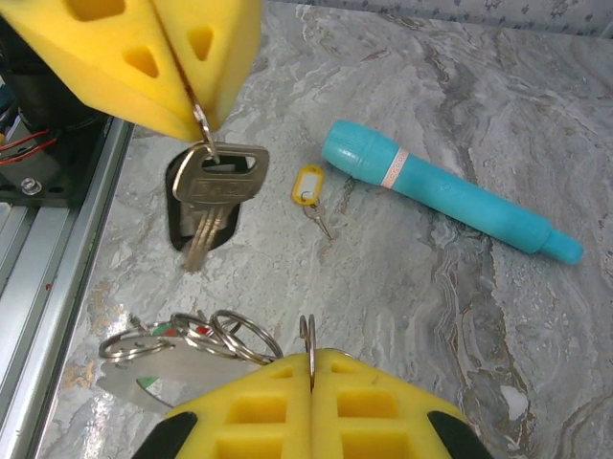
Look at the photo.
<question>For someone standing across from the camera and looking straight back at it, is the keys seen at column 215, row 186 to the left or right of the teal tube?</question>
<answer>right</answer>
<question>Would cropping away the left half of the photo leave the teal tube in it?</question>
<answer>yes</answer>
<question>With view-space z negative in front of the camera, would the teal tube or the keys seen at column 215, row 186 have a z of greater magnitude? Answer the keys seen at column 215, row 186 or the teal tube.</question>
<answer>the teal tube</answer>
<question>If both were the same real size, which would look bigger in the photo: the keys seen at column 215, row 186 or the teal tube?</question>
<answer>the keys</answer>
